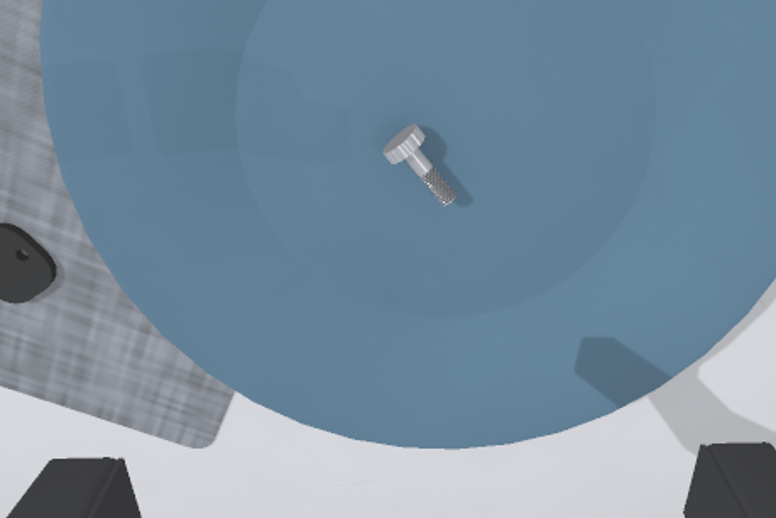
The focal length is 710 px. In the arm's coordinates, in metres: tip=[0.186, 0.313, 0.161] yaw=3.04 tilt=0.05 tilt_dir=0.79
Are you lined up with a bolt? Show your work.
Bolt: pixel (418, 161)
Where the gripper would land: (425, 162)
Gap right in the picture ≈ -0.001 m
Gap up in the picture ≈ 0.000 m
Picture right, in the arm's axes = (cos(yaw), sin(yaw)) = (cos(3.04), sin(3.04)) = (-0.995, 0.101)
Picture up, in the arm's axes = (-sin(yaw), cos(yaw)) = (-0.101, -0.995)
Move = gap right × picture right + gap up × picture up = -0.001 × (-0.995, 0.101) + 0.000 × (-0.101, -0.995) = (0.001, 0.000) m
Goal = tip + move = (0.186, 0.313) + (0.001, 0.000) = (0.187, 0.313) m
Length of the move = √(0.001² + 0.000²) = 0.001 m
Lined up (within 0.02 m)? 0.001 < 0.02, so yes
